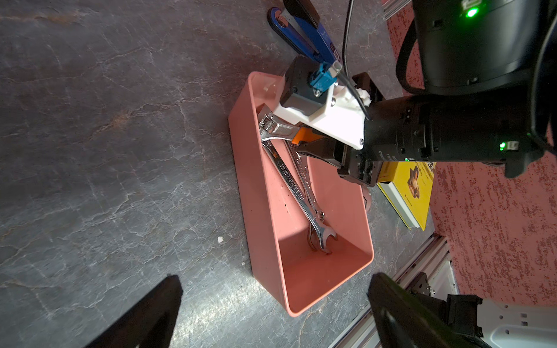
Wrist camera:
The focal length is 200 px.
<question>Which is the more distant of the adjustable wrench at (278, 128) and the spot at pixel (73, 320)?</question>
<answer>the adjustable wrench at (278, 128)</answer>
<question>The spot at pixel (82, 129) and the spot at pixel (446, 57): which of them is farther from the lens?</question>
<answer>the spot at pixel (82, 129)</answer>
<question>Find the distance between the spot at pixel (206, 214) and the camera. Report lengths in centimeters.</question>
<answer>23.7 centimeters</answer>
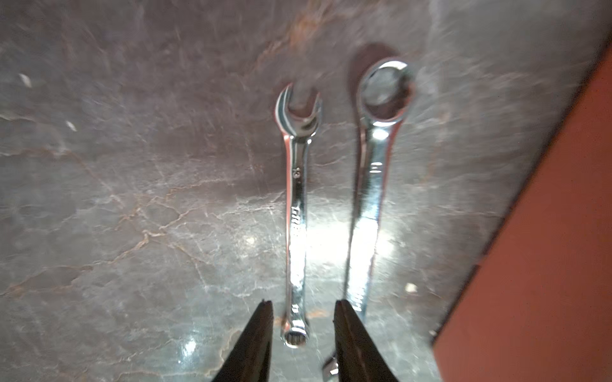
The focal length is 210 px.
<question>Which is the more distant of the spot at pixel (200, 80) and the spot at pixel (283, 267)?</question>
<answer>the spot at pixel (283, 267)</answer>
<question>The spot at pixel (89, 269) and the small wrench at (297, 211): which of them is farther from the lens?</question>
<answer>the spot at pixel (89, 269)</answer>
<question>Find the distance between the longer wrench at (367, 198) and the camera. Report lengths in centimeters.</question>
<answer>12.9 centimeters</answer>
